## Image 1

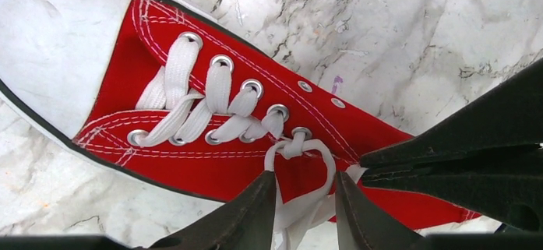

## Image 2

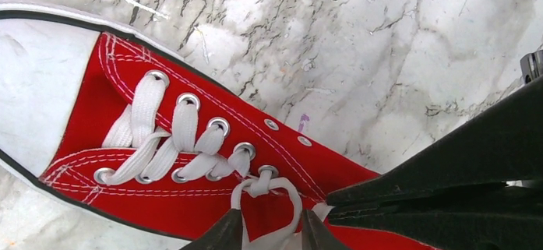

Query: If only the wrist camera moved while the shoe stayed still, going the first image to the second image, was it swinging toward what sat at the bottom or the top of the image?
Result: The top.
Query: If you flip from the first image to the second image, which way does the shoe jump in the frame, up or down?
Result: Down.
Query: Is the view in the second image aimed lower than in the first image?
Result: No.
